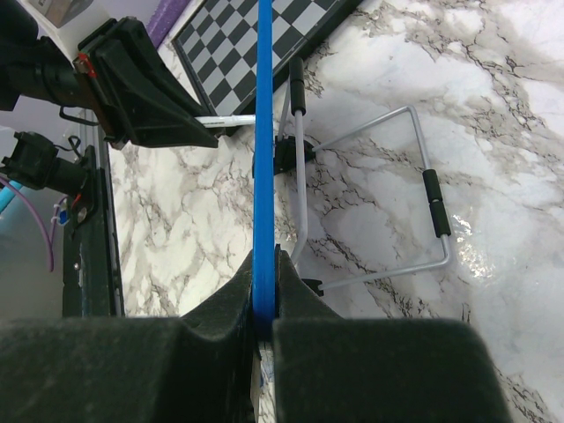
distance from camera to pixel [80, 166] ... 27 inches
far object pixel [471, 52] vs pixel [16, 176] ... Pixel [16, 176]
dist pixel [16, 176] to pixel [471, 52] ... 27 inches
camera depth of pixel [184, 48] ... 23 inches
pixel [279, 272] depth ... 4 inches
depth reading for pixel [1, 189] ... 39 inches
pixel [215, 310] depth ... 3 inches
